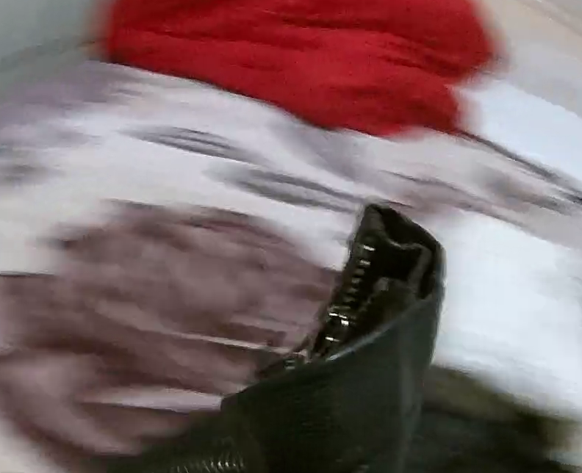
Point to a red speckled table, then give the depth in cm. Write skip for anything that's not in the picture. skip
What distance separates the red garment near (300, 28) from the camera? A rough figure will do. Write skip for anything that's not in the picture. The red garment near (300, 28) sits about 98 cm away.
